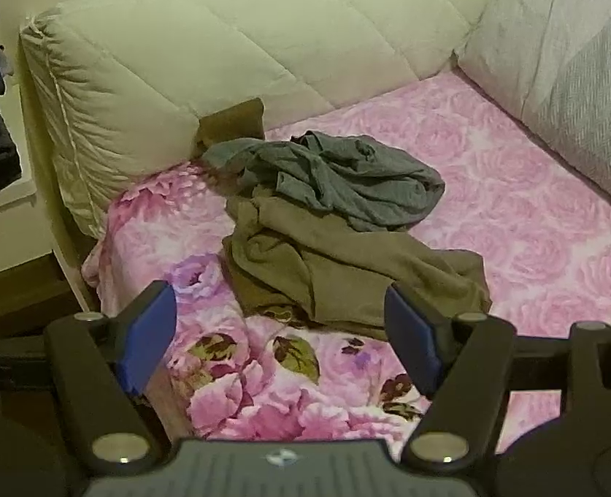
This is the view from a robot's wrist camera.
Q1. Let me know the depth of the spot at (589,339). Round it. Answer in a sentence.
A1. The camera is 4 in from the spot at (589,339).

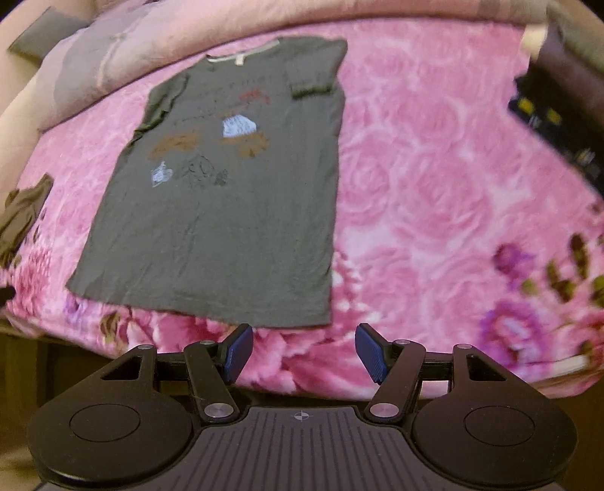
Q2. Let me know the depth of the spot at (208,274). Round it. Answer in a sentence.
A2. The camera is 13 in from the spot at (208,274).

